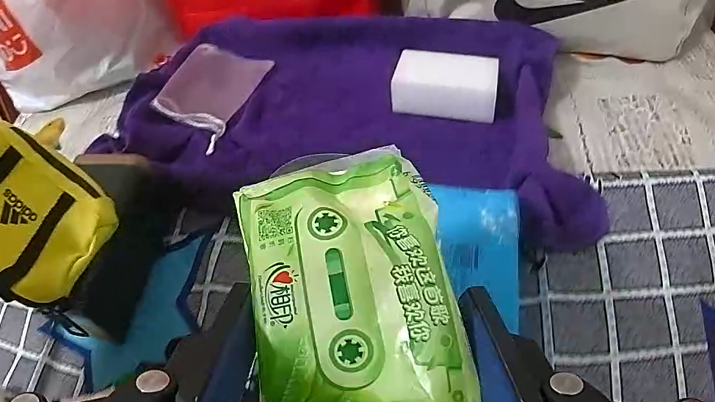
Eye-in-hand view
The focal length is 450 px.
With focus locked on the green tissue pack at x=357, y=305, does the blue pack at x=478, y=224 sit in front of the focus or behind the focus?
Answer: behind the focus
A curtain drawn sideways across the camera's view hides the blue pack at x=478, y=224 sooner than the green tissue pack at x=357, y=305. Was it drawn from the right or left?
Answer: right
To check whether a tray fits between them, you run a ruler from the green tissue pack at x=357, y=305 toward the blue pack at x=478, y=224. Which way in the picture does it point, left or right?
Answer: right
